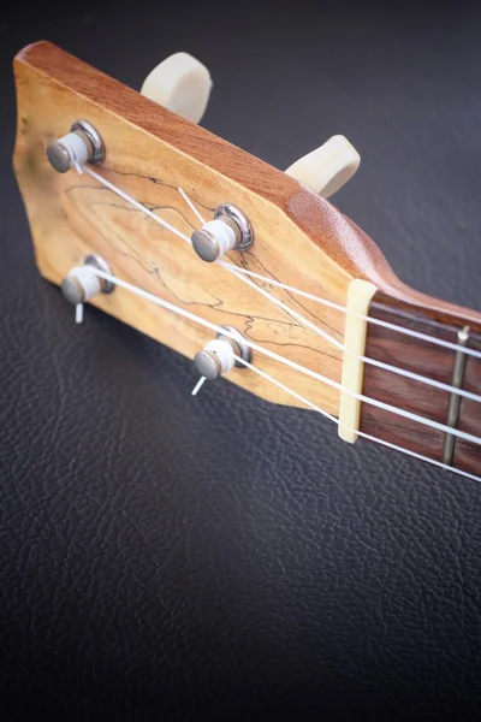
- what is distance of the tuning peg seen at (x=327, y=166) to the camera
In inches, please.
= 18.7
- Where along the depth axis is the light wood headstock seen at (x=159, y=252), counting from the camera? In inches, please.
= 19.3
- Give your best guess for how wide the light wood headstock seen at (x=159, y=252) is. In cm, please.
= 5.0
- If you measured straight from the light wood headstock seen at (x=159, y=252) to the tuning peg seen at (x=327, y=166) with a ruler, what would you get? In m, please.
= 0.048
